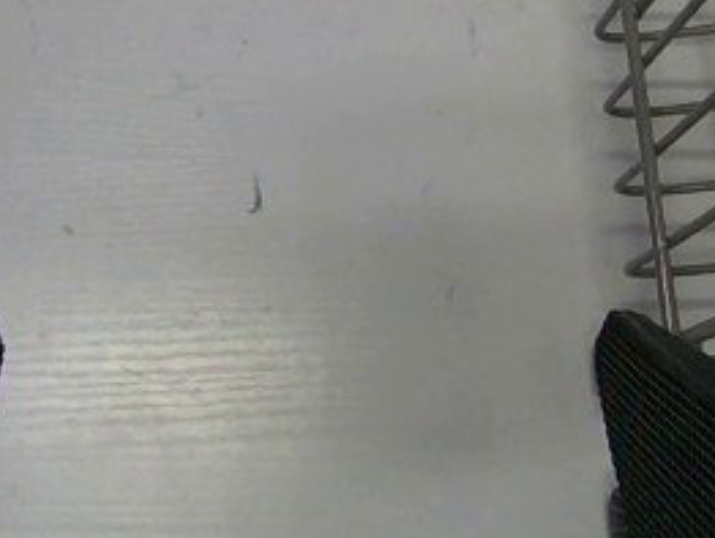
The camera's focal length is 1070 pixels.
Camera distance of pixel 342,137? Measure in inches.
16.0 in
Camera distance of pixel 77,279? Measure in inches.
15.2 in
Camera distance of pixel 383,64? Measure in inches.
16.3 in
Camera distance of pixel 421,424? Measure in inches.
15.1 in
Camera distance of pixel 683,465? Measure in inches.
4.6 in
